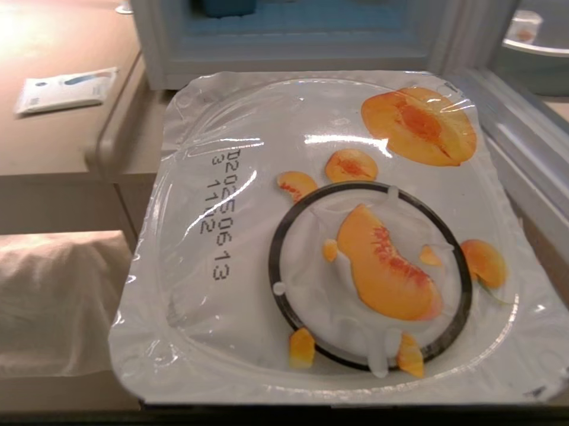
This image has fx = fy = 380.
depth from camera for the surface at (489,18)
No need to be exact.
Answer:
Maybe 37 cm.
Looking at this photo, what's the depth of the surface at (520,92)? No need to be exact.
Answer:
Depth: 37 cm.
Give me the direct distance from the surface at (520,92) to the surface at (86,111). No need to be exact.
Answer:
roughly 48 cm
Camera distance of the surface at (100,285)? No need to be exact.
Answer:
The depth is 70 cm.
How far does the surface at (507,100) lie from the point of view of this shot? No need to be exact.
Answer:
The surface at (507,100) sits about 36 cm away.
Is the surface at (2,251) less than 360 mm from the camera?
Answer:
no
